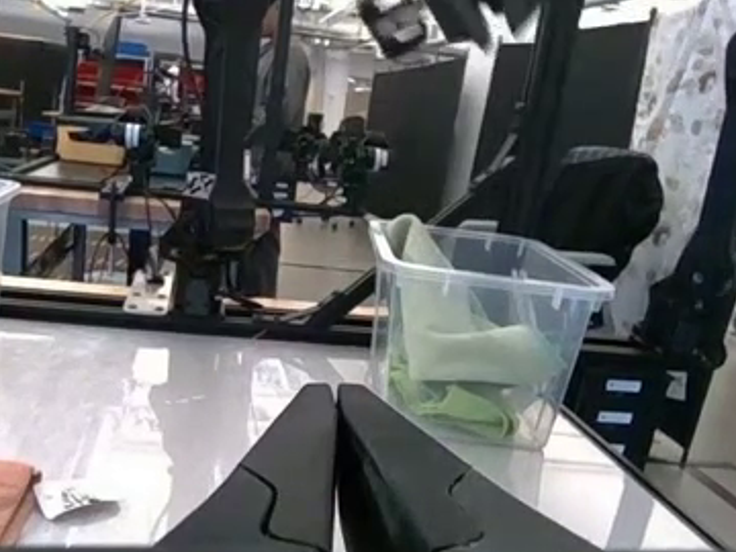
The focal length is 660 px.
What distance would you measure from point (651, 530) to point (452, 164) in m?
4.29

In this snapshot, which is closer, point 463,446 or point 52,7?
point 463,446

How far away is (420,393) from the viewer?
57.5 cm

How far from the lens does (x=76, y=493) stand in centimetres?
41.1

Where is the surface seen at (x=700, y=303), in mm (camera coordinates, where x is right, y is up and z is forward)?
(418, -36, 903)

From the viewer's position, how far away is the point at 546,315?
0.55 meters

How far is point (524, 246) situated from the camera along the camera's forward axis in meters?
0.72

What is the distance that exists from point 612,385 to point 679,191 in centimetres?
236.0

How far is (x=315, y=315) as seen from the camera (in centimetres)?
79.6

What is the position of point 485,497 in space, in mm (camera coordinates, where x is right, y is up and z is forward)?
(12, -23, 69)

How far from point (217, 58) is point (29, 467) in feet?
1.51

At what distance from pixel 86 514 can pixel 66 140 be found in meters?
2.50

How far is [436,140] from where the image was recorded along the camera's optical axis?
15.572ft

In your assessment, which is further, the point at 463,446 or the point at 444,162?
the point at 444,162

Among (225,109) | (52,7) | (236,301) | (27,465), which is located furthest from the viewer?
(52,7)

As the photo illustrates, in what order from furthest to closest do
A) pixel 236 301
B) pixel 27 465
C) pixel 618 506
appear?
1. pixel 236 301
2. pixel 618 506
3. pixel 27 465

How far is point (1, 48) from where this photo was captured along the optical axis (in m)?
4.53

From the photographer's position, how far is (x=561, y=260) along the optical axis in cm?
64.0

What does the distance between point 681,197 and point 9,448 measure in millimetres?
2991

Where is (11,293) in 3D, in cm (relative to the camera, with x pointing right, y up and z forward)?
(-43.3, -2.0, 75.4)

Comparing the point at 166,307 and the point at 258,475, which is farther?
the point at 166,307

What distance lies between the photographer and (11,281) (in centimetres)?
80.5

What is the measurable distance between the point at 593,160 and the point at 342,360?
2.20m
